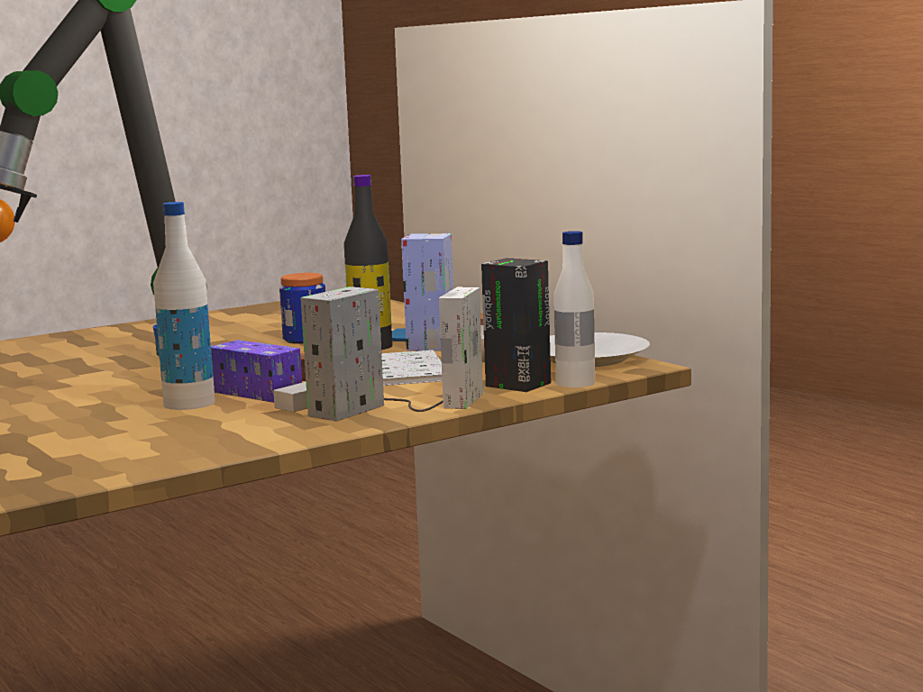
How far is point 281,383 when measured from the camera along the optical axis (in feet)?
6.739

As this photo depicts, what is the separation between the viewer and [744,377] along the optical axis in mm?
2281

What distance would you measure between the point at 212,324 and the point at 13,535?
164.2cm

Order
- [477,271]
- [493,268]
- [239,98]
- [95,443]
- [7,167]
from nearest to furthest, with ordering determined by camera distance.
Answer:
[95,443]
[493,268]
[7,167]
[477,271]
[239,98]

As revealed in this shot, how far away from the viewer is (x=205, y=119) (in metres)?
6.138

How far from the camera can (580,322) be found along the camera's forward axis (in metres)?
2.050

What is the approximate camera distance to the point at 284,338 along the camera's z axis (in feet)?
8.159

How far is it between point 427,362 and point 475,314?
0.825 ft

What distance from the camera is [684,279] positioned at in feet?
7.767

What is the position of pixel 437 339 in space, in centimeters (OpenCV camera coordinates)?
(-4.1, -1.2, 236.4)

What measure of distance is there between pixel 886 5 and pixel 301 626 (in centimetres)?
306.3

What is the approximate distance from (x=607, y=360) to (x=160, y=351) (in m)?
0.694

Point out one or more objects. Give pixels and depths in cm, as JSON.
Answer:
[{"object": "box", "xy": [461, 347], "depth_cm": 194.6}]

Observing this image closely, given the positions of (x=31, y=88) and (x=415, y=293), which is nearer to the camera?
(x=31, y=88)

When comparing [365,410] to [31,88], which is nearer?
[365,410]

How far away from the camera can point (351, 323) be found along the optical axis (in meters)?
1.929

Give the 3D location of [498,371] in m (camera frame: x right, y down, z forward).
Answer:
(0.056, 0.039, 2.074)

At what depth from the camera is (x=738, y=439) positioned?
2315mm
